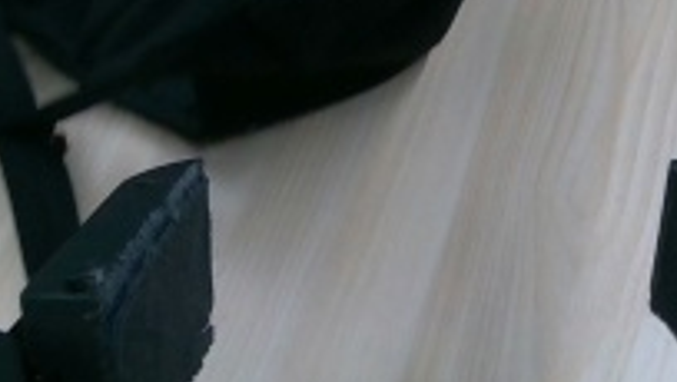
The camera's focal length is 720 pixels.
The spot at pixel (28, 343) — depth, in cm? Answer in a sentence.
It's 7.2 centimetres away.
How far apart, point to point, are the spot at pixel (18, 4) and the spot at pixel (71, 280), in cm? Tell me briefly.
About 20.4 centimetres.
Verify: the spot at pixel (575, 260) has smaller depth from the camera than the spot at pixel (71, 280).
No.
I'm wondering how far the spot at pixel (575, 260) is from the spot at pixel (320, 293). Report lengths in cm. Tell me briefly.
Straight line: 7.0 centimetres.
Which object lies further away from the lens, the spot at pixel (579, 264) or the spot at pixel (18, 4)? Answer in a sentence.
The spot at pixel (18, 4) sits farther back.
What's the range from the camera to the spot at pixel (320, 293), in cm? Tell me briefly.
Approximately 19.6 centimetres.
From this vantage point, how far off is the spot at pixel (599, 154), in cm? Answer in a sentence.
I'd say 20.9 centimetres.
